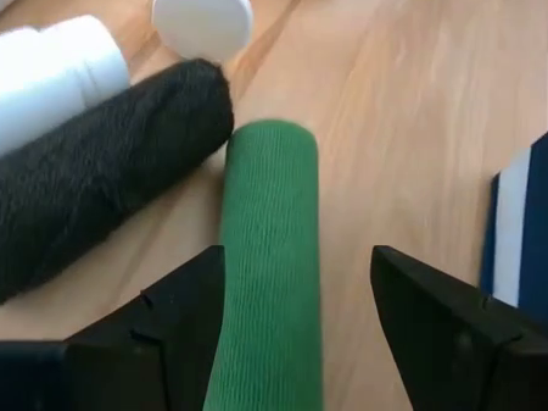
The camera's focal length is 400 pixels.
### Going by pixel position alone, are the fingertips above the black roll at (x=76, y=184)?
No.

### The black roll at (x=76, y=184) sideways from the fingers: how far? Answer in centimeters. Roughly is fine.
Left 6 centimeters.

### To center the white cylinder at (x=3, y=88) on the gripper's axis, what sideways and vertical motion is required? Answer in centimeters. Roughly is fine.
Left 9 centimeters; up 4 centimeters.

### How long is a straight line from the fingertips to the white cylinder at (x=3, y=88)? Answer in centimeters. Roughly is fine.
10 centimeters.

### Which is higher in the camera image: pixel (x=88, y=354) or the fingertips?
The fingertips.

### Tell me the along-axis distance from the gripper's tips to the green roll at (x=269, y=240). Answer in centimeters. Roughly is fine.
2 centimeters.

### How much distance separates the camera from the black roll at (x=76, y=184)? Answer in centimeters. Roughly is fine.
12 centimeters.

